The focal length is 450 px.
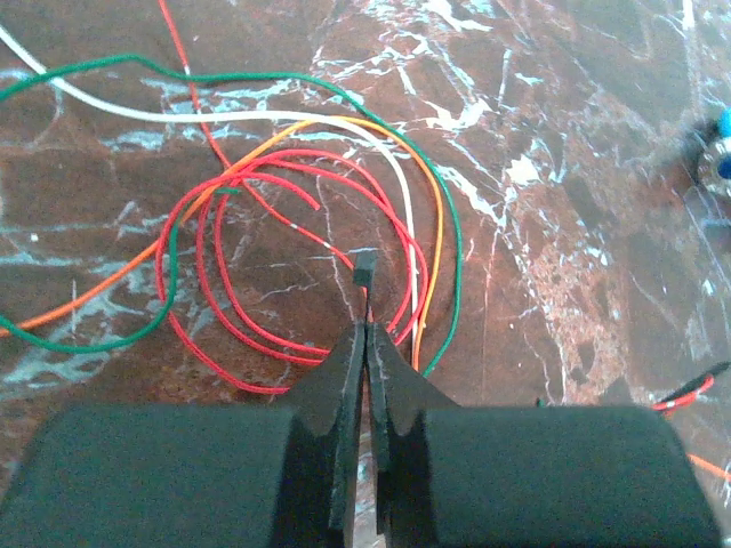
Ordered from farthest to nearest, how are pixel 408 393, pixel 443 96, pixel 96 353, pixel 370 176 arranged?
1. pixel 443 96
2. pixel 370 176
3. pixel 96 353
4. pixel 408 393

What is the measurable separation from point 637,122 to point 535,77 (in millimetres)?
93

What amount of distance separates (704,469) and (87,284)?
31.9 cm

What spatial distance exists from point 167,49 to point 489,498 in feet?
0.557

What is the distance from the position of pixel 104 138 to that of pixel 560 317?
204 mm

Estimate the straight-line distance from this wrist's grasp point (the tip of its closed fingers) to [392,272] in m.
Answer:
0.038

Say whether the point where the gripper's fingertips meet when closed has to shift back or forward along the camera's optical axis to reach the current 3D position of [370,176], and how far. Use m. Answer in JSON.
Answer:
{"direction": "forward", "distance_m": 0.031}

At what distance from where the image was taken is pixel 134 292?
133mm

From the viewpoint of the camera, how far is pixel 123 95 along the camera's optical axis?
0.142 m

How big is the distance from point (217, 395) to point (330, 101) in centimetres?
11.8

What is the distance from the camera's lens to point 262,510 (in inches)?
1.18

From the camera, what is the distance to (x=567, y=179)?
0.240 m

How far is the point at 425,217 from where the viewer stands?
7.48 inches

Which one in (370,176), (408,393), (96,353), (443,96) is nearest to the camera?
(408,393)

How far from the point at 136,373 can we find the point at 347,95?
129 millimetres

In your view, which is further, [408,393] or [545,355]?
[545,355]

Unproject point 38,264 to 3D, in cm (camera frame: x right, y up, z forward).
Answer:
(-9.2, 0.3, 12.3)

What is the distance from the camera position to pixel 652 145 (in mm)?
288

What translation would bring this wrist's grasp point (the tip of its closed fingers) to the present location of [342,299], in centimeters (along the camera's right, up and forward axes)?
(-0.3, 0.9, 1.5)

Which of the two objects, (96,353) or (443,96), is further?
(443,96)

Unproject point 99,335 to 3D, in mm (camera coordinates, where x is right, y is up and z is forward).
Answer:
(-77, -17, 127)

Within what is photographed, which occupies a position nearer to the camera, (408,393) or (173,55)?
(408,393)

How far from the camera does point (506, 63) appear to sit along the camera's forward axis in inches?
9.18

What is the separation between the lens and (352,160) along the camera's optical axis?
0.178 metres

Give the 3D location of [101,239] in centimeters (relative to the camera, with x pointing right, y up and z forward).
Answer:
(-7.9, 1.1, 13.2)

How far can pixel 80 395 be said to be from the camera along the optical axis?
4.83 inches

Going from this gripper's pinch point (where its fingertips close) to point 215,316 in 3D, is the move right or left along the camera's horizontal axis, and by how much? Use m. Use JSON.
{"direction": "left", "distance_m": 0.042}
